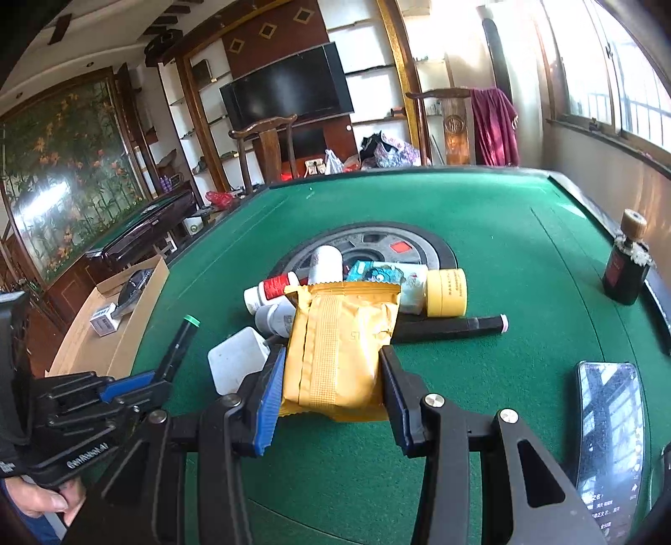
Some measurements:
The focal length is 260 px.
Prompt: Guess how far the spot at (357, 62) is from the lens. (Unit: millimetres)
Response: 1541 mm

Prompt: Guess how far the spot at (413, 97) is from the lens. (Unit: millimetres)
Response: 972 mm

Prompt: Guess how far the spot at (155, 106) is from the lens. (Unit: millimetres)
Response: 2168 mm

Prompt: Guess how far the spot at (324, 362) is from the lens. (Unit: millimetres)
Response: 108 mm

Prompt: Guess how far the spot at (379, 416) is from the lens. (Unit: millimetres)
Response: 102 mm

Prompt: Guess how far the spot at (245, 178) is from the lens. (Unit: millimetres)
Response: 1004 mm

